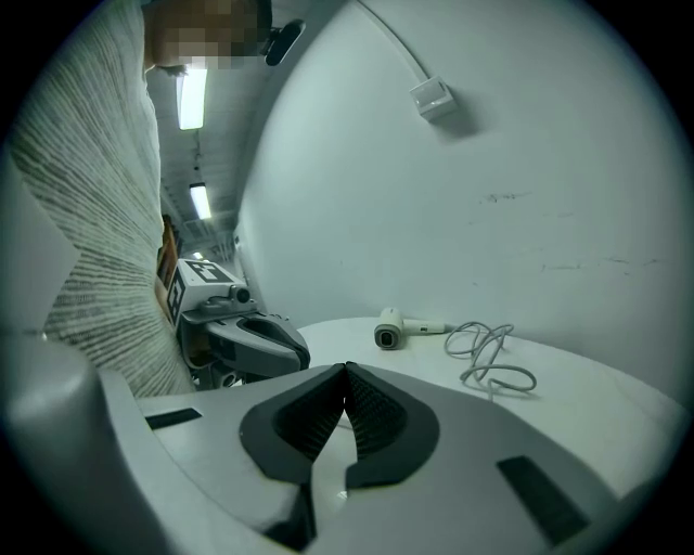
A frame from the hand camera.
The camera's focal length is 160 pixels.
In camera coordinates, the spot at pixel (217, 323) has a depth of 13.4 cm.
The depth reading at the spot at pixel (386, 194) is 43.8 cm.
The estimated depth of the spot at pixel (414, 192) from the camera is 37.7 cm.
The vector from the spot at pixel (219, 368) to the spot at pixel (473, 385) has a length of 37.0 cm.
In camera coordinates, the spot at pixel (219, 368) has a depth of 12.7 cm.
